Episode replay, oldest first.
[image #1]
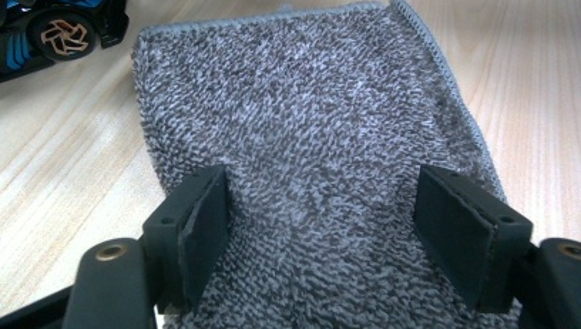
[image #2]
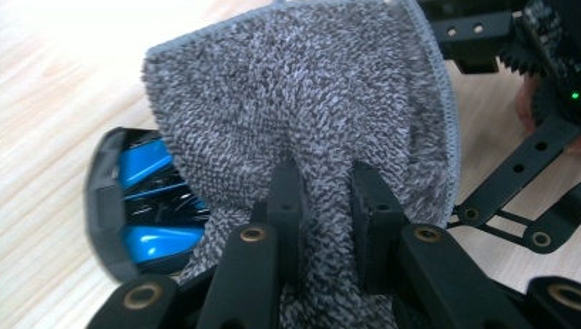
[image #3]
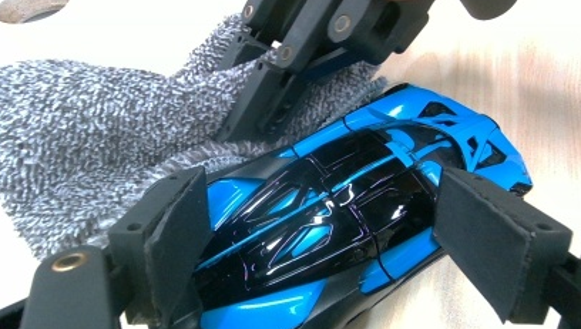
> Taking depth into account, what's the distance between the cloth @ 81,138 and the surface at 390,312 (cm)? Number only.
11.9
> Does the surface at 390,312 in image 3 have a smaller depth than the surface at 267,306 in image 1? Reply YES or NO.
NO
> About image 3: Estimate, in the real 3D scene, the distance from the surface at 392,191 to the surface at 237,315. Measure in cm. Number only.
6.2
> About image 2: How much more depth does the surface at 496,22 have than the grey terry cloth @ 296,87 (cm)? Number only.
2.8
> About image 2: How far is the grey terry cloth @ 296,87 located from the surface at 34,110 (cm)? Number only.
16.6
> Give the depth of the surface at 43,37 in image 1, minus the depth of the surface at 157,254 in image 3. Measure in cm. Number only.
6.7
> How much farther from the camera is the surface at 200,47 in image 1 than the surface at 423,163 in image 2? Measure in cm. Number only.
2.8
